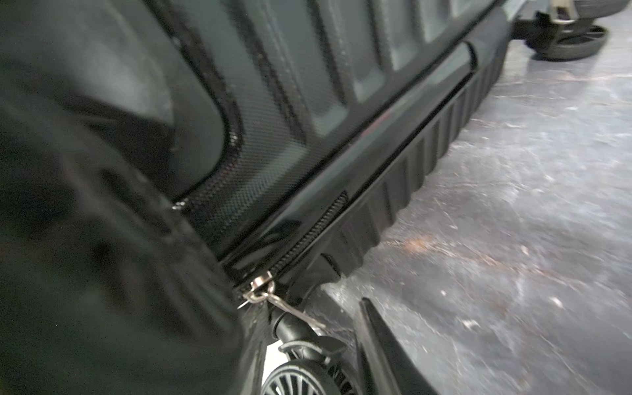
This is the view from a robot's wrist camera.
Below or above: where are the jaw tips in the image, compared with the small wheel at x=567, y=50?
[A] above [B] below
B
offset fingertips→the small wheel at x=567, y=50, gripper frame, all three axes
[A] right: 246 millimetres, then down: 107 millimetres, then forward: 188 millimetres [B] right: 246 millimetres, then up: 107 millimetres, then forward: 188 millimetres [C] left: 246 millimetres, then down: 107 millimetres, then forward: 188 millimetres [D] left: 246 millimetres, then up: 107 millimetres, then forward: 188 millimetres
B
